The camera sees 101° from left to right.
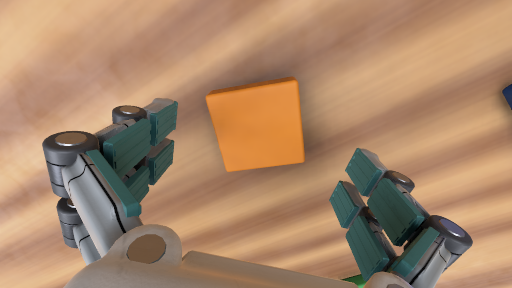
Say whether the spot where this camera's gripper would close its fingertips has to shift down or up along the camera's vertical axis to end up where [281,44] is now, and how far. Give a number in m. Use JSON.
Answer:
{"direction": "up", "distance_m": 0.082}

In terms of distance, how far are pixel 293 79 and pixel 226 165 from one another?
0.09 meters

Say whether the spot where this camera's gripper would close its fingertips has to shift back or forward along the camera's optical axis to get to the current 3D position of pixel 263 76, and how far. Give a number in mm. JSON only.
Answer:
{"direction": "forward", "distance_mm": 19}

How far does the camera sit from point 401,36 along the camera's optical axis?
15.1cm

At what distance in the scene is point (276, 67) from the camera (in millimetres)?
164

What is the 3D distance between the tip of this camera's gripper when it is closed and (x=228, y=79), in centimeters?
6.8

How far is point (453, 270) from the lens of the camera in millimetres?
262

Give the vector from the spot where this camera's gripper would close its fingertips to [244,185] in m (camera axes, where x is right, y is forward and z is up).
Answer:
(-0.015, 0.069, -0.035)

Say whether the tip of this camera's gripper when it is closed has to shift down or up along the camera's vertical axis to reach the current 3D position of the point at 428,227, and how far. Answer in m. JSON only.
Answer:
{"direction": "down", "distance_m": 0.025}

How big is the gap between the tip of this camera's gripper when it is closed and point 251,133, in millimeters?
27

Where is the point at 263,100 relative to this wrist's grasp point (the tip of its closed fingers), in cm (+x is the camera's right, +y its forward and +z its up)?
(0.2, 0.8, 4.0)

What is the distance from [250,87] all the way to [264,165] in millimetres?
67

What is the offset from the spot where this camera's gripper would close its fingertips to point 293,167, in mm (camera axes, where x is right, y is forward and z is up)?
(33, 56, -15)

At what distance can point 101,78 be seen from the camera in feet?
0.57

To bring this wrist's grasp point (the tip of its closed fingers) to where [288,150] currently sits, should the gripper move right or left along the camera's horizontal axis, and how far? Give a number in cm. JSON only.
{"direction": "right", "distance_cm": 2.3}

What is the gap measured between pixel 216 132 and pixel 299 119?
66 millimetres

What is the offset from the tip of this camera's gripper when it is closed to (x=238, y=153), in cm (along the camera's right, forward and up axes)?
(-1.8, 2.9, 0.0)

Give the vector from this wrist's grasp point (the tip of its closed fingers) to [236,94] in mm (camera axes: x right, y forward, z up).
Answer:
(-18, 7, 44)

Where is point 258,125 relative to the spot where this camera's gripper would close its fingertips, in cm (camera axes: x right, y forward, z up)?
(-0.2, 1.7, 2.2)

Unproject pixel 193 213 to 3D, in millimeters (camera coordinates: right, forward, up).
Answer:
(-70, 238, -78)
